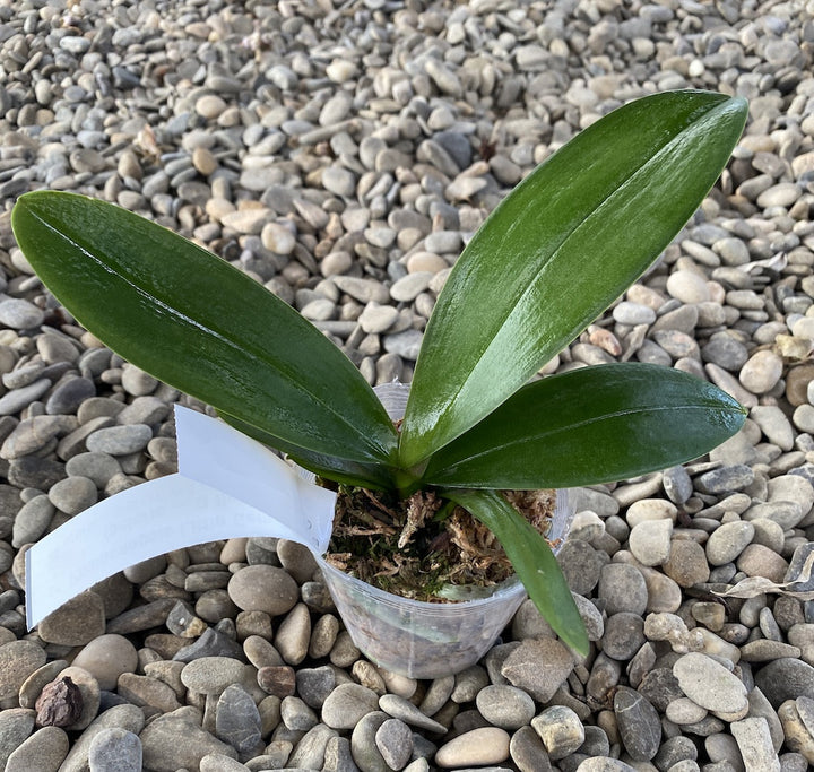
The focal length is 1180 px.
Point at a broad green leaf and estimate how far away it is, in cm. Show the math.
Position in the image: (201, 324)
Opposite edges: (15, 209), (395, 447)
Apparent span = sqrt((395 - 15)^2 + (447 - 209)^2) = 448 px
True span: about 14.7 cm
Depth = focal length * true span / apparent span = 1180 * 14.7 / 448 = 38.7 cm
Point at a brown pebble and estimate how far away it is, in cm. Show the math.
Position in the image: (59, 703)
Opposite edges: (42, 726), (74, 683)
Apparent span = sqrt((74 - 42)^2 + (726 - 683)^2) = 54 px
True span: about 2.0 cm
Depth = focal length * true span / apparent span = 1180 * 2.0 / 54 = 43.7 cm
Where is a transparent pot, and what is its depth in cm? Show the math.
Position in the image: (422, 621)
Opposite edges: (399, 673), (408, 388)
Apparent span = sqrt((408 - 399)^2 + (673 - 388)^2) = 285 px
True span: about 10.7 cm
Depth = focal length * true span / apparent span = 1180 * 10.7 / 285 = 44.3 cm
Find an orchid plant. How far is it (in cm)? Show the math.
Position in the image: (459, 346)
Opposite edges: (103, 340), (730, 397)
Apparent span = sqrt((730 - 103)^2 + (397 - 340)^2) = 630 px
True span: about 21.0 cm
Depth = focal length * true span / apparent span = 1180 * 21.0 / 630 = 39.3 cm
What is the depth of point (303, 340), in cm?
41.0
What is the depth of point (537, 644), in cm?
47.6
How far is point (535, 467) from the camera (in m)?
0.398
